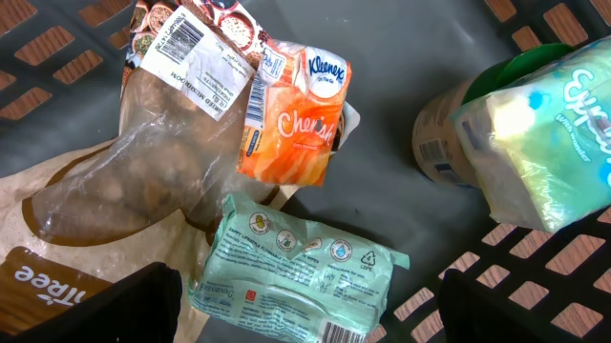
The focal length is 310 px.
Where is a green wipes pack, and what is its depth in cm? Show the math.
Location: (293, 284)
Opposite edges: (212, 249), (382, 312)
Size in pixels = √((382 - 212)² + (312 - 249)²) = 181 px
Actual size ≈ 10.5 cm
Depth = focal length · actual size / size in pixels = 310 · 10.5 / 181 = 18.0 cm
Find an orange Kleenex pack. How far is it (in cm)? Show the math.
Location: (302, 80)
Opposite edges: (283, 183), (306, 47)
Size in pixels = √((306 - 283)² + (183 - 47)²) = 138 px
Actual size ≈ 7.1 cm
Depth = focal length · actual size / size in pixels = 310 · 7.1 / 138 = 15.9 cm
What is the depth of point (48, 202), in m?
0.147
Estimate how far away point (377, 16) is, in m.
0.218
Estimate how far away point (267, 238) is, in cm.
17.6
